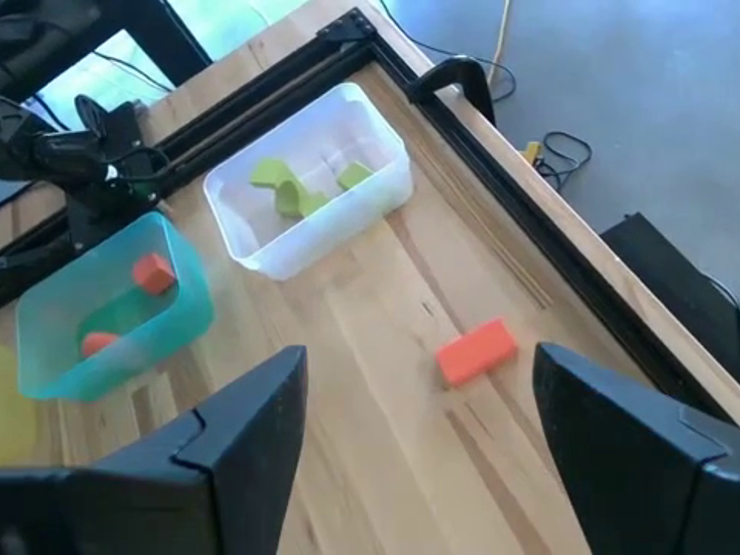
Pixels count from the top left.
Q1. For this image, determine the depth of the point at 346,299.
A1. ~18.7 inches

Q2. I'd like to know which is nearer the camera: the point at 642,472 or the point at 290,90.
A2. the point at 642,472

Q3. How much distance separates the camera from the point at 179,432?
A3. ~2.7 inches

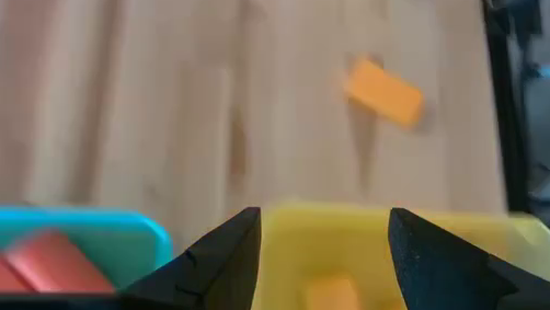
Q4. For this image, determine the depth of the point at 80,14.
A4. ~11.2 inches

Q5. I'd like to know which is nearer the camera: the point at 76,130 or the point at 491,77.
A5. the point at 76,130

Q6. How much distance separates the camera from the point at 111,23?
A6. ~11.3 inches

